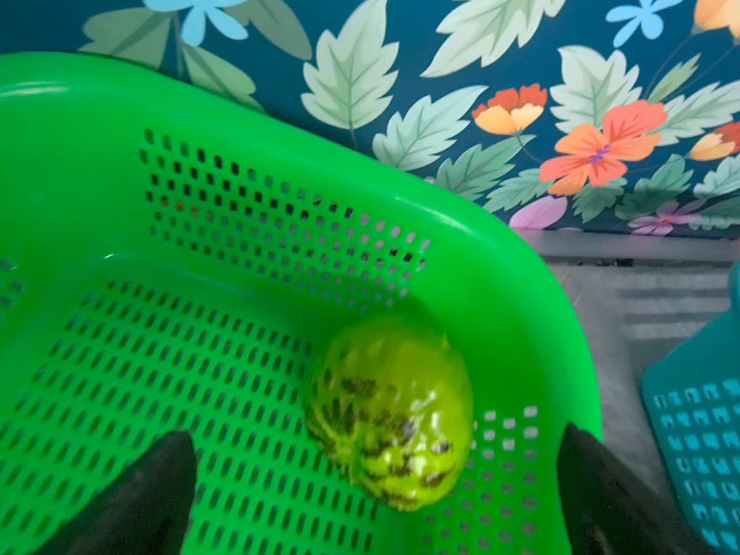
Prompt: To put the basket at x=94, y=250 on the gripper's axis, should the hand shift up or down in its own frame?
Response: down

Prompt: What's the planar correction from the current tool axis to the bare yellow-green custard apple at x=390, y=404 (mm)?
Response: right: 2, then down: 45

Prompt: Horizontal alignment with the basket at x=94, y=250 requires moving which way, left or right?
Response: left

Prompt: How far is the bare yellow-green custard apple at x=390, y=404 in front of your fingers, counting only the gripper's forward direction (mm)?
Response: 51

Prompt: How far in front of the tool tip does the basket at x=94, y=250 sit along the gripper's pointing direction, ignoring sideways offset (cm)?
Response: 12

